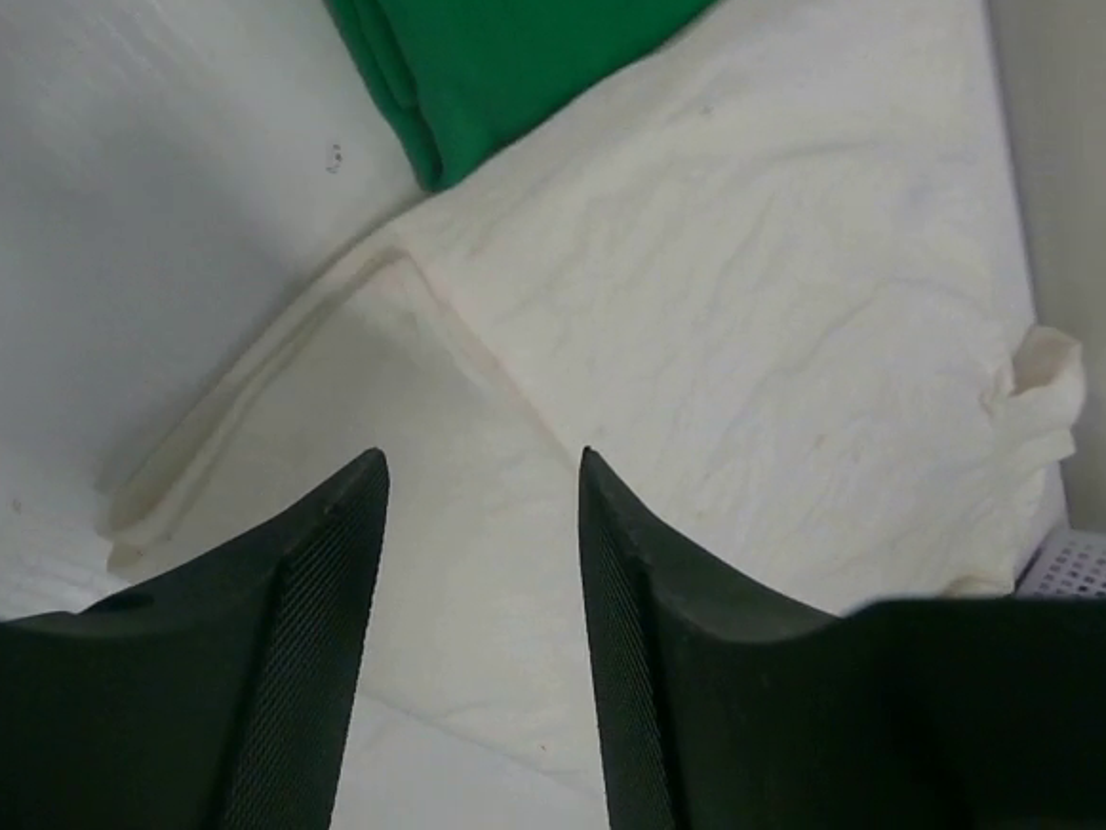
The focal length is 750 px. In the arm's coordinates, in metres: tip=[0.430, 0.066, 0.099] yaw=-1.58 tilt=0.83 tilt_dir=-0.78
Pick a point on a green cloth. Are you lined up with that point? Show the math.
Green cloth: at (476, 21)
Going straight down, the gripper lands at: (314, 364)
Gap right in the picture ≈ 0.041 m
Gap up in the picture ≈ 0.088 m
Picture right, in the arm's axes = (cos(yaw), sin(yaw)) = (cos(-1.58), sin(-1.58)) = (-0.009, -1.000)
Picture up, in the arm's axes = (-sin(yaw), cos(yaw)) = (1.000, -0.009)
Move = gap right × picture right + gap up × picture up = 0.041 × (-0.009, -1.000) + 0.088 × (1.000, -0.009) = (0.088, -0.042) m
Target = tip + move = (0.430, 0.066) + (0.088, -0.042) = (0.518, 0.024) m
Length of the move = √(0.088² + (-0.042)²) = 0.098 m
Lined up (within 0.02 m)? 0.098 ≥ 0.02, so no
